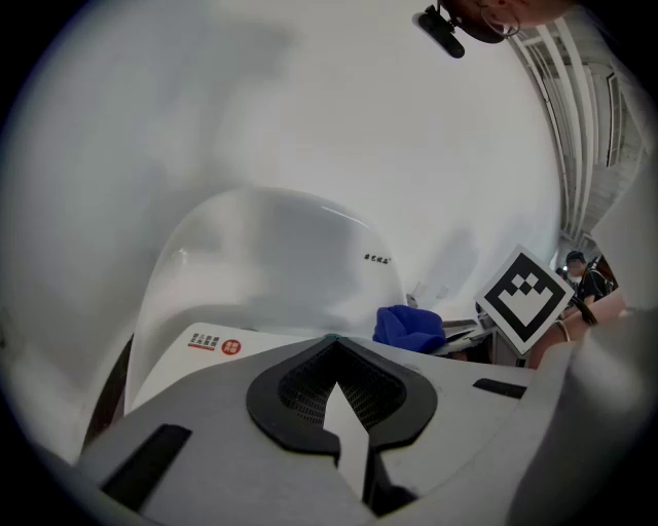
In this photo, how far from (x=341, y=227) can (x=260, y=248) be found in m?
0.123

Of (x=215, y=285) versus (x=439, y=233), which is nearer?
(x=215, y=285)

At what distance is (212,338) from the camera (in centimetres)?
14.6

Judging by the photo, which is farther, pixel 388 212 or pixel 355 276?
pixel 388 212

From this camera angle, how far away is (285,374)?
6.1 centimetres

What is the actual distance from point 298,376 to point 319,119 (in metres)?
0.560

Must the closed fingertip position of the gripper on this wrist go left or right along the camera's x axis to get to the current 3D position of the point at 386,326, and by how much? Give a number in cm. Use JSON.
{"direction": "right", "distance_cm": 5.0}

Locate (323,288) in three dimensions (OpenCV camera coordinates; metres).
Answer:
(-0.015, 0.043, 0.252)

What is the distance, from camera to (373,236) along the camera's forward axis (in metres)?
0.254

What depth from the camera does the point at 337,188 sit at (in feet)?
1.547

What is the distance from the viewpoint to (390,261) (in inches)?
10.46

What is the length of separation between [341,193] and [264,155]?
0.868ft

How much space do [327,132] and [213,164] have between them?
356mm

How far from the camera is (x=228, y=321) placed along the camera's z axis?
201mm

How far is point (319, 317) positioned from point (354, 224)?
0.170 meters

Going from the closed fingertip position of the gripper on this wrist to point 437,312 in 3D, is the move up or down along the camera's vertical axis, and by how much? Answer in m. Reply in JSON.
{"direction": "down", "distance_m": 0.315}

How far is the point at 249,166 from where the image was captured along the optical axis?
1.258ft

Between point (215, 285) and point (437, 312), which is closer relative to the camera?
point (215, 285)

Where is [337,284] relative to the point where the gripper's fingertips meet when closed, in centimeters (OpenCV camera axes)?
(0.1, -1.7, 14.8)

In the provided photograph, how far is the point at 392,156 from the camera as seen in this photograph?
17.84 inches

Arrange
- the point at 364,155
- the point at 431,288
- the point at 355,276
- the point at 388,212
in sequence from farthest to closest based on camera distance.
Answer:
the point at 431,288, the point at 388,212, the point at 364,155, the point at 355,276

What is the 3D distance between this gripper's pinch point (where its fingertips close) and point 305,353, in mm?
37

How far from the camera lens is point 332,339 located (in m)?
0.100

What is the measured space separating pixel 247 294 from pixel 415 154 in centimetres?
66.8

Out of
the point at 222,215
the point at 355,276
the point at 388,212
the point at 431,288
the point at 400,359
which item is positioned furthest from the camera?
the point at 431,288

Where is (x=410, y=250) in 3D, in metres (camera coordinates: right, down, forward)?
(0.354, -0.055, 0.657)

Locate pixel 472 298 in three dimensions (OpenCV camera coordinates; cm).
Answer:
(120.1, 31.0, 104.7)
